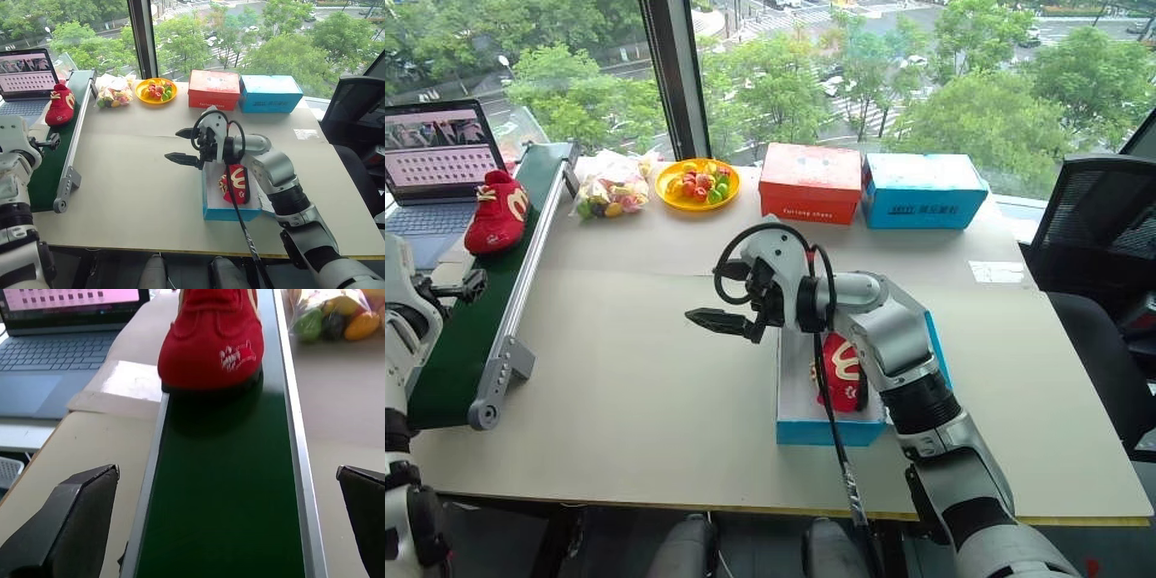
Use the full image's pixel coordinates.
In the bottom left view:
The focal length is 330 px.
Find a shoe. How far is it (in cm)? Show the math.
Location: (215, 331)
Opposite edges: (170, 326), (261, 326)
Apparent size = 261 - 170 = 91 px
Actual size ≈ 5.5 cm
Depth = focal length * actual size / apparent size = 330 * 5.5 / 91 = 19.9 cm
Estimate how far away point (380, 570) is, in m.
0.081
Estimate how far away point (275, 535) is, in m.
0.132
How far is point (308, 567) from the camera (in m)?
0.123
